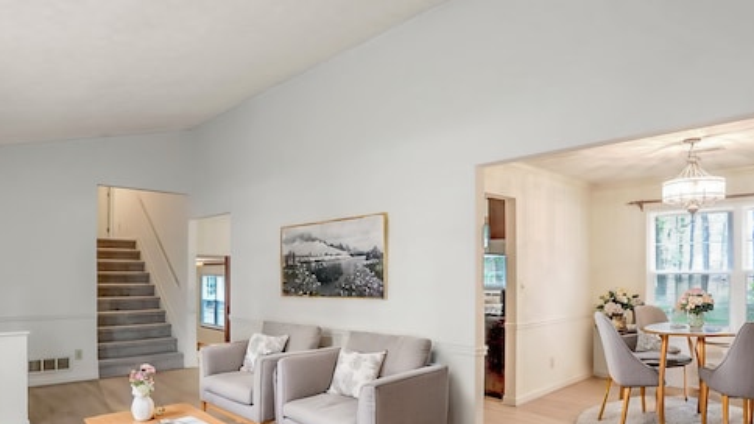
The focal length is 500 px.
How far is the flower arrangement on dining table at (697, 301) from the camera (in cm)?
441.8
